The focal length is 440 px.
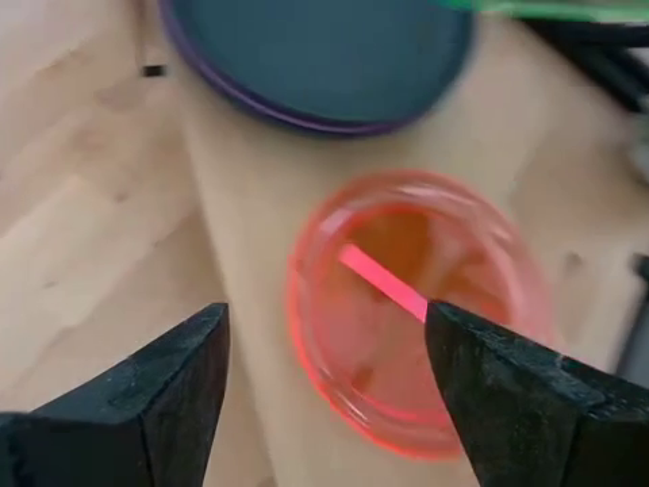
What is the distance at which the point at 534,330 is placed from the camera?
0.896 feet

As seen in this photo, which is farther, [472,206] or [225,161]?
[472,206]

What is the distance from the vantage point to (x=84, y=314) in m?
0.330

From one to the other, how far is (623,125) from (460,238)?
47.5 centimetres

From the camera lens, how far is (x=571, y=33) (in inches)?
23.68

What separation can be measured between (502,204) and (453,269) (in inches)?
2.48

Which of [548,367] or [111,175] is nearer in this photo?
[548,367]

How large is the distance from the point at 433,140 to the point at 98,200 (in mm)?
275

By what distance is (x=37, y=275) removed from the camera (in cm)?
32.8

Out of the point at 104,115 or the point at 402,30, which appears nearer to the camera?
the point at 402,30

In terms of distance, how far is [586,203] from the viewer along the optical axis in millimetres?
542

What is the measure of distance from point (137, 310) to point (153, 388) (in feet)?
1.023

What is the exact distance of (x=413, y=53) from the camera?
27.8cm

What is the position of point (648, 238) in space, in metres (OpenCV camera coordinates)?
(0.389, -0.006, 0.555)

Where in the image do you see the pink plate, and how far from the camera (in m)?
(415, 311), 0.258 m

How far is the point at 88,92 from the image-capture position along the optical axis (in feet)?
1.267

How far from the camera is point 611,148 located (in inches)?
23.11

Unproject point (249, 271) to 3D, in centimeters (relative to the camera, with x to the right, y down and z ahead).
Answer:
(-4.1, 1.5, 23.6)
